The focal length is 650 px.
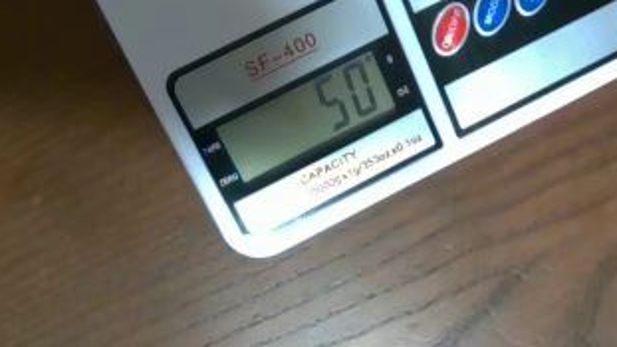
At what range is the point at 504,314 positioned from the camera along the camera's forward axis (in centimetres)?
22.2

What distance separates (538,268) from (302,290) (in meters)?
0.084

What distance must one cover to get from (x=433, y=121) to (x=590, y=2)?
62 mm

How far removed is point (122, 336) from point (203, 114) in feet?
0.257

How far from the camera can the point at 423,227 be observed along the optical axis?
0.715 ft

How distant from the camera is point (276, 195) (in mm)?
194

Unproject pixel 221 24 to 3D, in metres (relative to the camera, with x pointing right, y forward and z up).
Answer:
(-0.024, 0.185, 0.041)

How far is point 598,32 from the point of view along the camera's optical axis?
20.5cm

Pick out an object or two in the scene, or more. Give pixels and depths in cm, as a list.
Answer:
- scale (334, 90): 19.3 cm

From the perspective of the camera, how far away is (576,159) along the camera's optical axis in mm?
224

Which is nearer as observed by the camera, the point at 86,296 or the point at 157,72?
the point at 157,72

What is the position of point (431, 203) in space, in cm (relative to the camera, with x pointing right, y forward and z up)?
(4.2, 21.8, -1.0)

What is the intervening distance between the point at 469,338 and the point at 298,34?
11.8 centimetres

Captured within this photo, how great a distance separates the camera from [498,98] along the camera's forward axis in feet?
0.664

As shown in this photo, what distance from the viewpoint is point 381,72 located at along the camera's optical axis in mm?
195

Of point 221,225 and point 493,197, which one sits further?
point 493,197

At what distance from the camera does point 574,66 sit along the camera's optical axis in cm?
20.5
